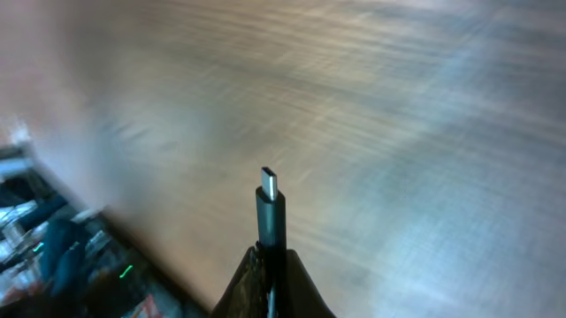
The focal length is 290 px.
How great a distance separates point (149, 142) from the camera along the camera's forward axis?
0.950 ft

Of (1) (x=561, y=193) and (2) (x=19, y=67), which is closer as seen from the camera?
(1) (x=561, y=193)

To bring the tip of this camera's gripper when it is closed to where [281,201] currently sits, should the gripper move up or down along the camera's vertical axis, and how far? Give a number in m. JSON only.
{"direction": "up", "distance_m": 0.021}

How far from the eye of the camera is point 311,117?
162 millimetres

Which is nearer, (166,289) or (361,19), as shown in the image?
(361,19)

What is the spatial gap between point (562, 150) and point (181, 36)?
8.55 inches

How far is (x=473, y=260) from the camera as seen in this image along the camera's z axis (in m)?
0.136

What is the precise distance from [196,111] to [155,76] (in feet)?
0.182

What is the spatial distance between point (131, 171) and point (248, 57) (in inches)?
9.57

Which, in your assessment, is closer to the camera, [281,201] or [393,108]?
[281,201]

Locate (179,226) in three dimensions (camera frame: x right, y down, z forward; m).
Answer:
(-0.111, 0.076, 0.314)

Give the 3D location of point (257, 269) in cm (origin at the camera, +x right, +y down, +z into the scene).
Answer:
(-0.6, 2.9, 7.4)

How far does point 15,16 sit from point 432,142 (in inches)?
21.58

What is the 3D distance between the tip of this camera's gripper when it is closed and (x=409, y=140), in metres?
0.084

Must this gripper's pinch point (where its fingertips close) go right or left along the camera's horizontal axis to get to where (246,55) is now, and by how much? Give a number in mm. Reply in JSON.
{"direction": "left", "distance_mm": 21}

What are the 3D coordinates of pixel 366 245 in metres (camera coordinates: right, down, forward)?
(0.051, 0.052, 0.170)

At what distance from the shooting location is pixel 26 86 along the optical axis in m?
0.490

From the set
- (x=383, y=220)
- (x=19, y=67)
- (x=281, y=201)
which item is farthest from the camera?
(x=19, y=67)

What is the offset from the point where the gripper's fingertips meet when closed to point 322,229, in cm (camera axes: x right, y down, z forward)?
(2.8, 1.2, 9.2)

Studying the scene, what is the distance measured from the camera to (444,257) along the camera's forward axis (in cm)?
14.4

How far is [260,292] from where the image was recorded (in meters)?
0.064

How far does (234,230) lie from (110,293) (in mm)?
222

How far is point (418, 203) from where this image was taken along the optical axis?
14.2 cm

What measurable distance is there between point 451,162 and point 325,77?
7.2 centimetres

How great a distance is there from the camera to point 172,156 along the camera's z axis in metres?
0.271

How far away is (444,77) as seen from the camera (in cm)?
11.7

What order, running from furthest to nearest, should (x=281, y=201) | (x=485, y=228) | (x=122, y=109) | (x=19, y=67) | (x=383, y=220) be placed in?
(x=19, y=67) > (x=122, y=109) > (x=383, y=220) > (x=485, y=228) > (x=281, y=201)
